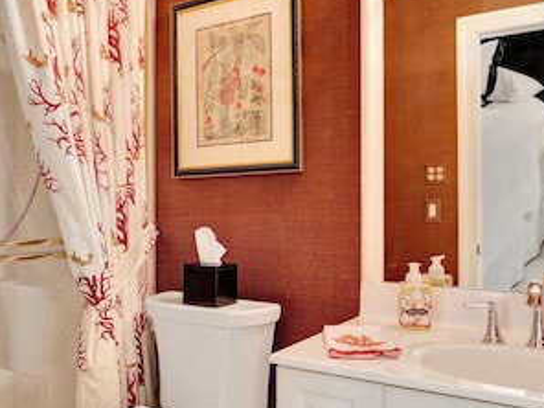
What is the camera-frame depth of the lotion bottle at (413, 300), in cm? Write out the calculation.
Edges: (415, 261), (414, 329)
Actual size parallel to the image plane: about 18.4 cm
Apparent size = sqrt((415 - 414)^2 + (329 - 261)^2) = 68 px
Focal length: about 560 px
Distance from the camera = focal length * actual size / apparent size = 560 * 18.4 / 68 = 151.5 cm
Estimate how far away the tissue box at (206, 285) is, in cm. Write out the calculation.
Edges: (182, 285), (238, 285)
Actual size parallel to the image plane: about 17.8 cm
Apparent size = 238 - 182 = 56 px
Distance from the camera = focal length * actual size / apparent size = 560 * 17.8 / 56 = 178.0 cm
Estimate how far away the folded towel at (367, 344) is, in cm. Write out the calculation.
Edges: (325, 347), (401, 348)
Actual size parallel to the image plane: about 17.8 cm
Apparent size = sqrt((401 - 325)^2 + (348 - 347)^2) = 76 px
Distance from the camera = focal length * actual size / apparent size = 560 * 17.8 / 76 = 131.2 cm
